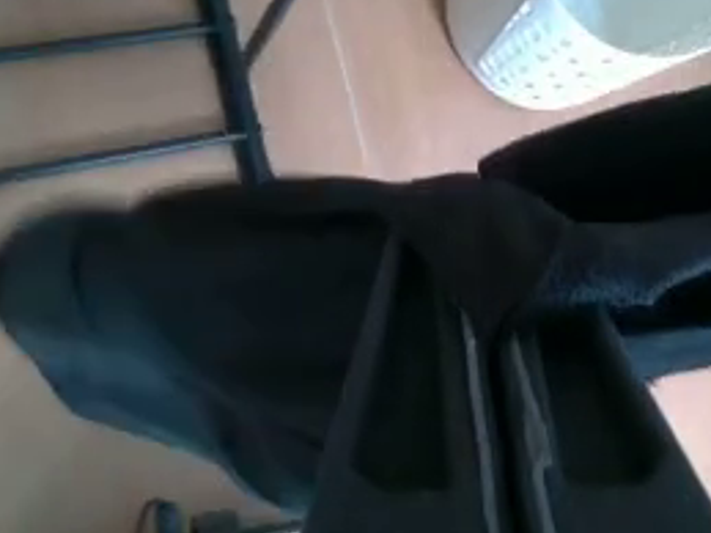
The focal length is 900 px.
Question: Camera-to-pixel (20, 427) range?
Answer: Approximately 1.19 m.

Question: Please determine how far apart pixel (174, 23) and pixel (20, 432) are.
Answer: Approximately 0.61 m.

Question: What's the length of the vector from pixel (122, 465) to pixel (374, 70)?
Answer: Approximately 0.70 m.

